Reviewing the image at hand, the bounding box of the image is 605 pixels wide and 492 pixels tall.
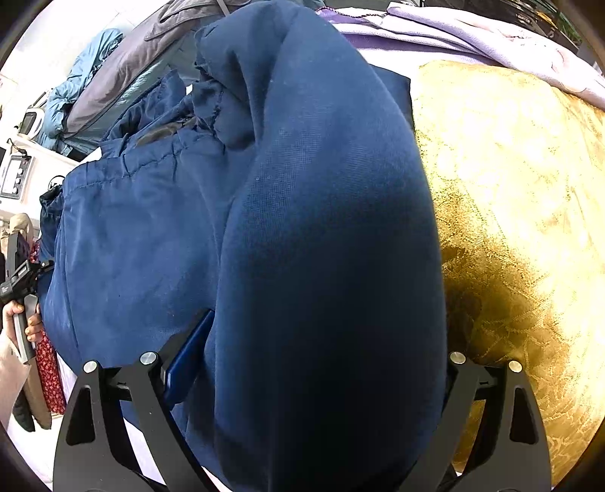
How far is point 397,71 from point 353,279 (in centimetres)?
17.5

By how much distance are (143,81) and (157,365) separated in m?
0.937

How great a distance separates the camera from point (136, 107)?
213 mm

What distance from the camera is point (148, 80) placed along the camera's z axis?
535 mm

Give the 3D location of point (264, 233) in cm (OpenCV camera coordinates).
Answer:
(-1.0, -0.3, 6.7)

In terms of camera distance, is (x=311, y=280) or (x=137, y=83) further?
(x=137, y=83)

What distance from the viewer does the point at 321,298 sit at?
0.219 feet

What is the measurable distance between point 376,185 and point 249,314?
55mm

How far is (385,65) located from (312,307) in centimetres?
19.3

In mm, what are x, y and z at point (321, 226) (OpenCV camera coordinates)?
(6, -5, 67)

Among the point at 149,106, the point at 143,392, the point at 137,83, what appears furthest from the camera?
the point at 137,83

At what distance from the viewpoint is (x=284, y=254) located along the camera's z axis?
6.7 cm

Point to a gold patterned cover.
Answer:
(511, 227)

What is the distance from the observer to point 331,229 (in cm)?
6.7

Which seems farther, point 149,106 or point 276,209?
point 149,106

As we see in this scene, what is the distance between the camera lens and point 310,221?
6.7 cm

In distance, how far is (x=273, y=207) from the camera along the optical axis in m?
0.067

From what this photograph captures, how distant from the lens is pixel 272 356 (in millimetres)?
67
